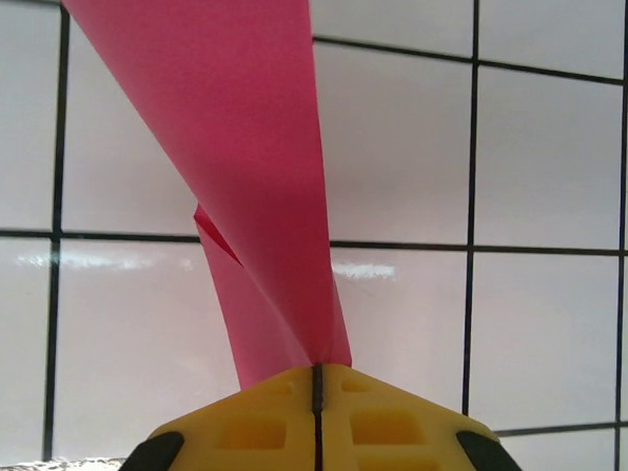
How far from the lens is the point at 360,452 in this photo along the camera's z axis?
58mm

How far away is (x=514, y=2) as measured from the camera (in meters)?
0.229

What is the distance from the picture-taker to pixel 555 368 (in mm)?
234

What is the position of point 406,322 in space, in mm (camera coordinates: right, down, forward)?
(47, 45, 214)

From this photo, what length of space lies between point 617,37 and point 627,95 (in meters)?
0.034

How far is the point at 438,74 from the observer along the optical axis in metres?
0.218

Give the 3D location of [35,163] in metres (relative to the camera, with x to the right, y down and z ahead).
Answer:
(-0.120, -0.031, 0.175)

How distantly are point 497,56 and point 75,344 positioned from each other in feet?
0.837

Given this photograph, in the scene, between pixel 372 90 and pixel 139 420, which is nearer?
pixel 139 420

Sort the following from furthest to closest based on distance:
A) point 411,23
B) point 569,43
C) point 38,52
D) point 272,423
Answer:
point 569,43 → point 411,23 → point 38,52 → point 272,423

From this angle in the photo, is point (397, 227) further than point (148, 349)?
Yes

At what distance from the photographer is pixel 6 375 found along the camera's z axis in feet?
0.567

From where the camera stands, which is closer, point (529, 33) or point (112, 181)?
point (112, 181)

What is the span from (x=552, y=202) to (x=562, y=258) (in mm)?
32

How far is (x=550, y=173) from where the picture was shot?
0.234 m

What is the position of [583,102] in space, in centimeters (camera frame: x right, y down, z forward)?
(15.5, -7.6, 23.9)

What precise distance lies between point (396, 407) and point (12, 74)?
20.1cm

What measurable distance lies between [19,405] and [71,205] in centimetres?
8.7

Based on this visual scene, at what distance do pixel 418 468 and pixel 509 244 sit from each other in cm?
19.6

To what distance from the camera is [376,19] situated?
210 mm

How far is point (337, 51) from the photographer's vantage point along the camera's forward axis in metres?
0.206

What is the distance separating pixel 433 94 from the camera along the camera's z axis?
0.218 m

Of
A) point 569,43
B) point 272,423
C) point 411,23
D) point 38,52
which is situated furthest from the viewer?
point 569,43
